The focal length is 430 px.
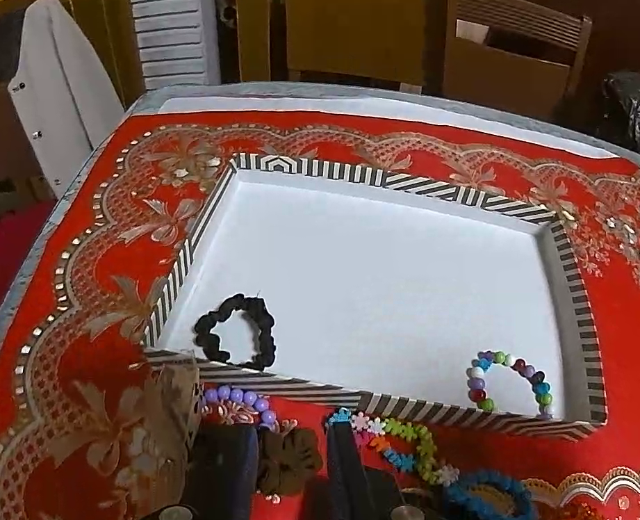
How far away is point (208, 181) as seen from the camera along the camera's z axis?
1.429ft

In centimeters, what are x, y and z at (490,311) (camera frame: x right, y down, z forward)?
(14.3, 3.9, 33.8)

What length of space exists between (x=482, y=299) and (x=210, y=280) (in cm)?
22.9

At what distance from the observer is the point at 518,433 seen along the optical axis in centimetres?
26.2

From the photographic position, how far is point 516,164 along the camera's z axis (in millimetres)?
514

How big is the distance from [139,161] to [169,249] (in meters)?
0.162

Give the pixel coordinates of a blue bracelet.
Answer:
(492, 496)

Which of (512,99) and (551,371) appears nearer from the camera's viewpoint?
(551,371)

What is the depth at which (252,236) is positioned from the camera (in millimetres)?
379

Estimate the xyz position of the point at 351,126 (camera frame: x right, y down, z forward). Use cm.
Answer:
(4.2, -17.3, 53.3)

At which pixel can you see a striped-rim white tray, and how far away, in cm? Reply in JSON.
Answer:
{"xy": [582, 304], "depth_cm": 31.4}

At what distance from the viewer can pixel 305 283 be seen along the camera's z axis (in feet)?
1.129

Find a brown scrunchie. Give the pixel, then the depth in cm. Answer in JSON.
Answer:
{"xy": [290, 461], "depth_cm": 22.8}

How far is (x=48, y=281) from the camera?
13.13 inches

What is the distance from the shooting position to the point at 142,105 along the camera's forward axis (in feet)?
1.859

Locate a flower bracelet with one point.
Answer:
[401,447]

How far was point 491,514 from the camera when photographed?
203mm

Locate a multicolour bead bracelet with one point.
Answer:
[509,381]

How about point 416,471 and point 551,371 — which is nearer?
point 416,471

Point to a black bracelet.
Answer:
(235, 329)

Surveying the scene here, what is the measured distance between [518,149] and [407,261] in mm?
309

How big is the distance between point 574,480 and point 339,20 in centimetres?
99.2

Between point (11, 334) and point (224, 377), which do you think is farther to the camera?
point (11, 334)
